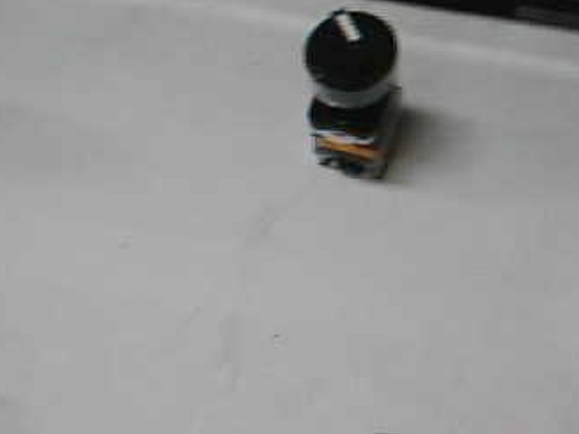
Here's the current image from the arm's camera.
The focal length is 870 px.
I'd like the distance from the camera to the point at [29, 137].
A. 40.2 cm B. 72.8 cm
A
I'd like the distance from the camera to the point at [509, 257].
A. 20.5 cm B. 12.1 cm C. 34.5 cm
C
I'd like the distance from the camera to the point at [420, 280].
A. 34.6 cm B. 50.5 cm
A
